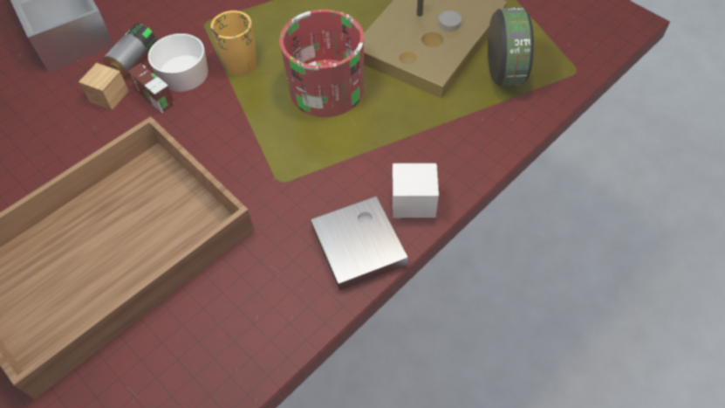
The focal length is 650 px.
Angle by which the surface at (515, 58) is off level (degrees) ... 64
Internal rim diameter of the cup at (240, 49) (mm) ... 41
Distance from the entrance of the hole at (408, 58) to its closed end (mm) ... 8
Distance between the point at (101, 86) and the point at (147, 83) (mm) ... 52
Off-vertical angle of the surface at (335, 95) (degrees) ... 1
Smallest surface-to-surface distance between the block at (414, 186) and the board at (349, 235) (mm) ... 9
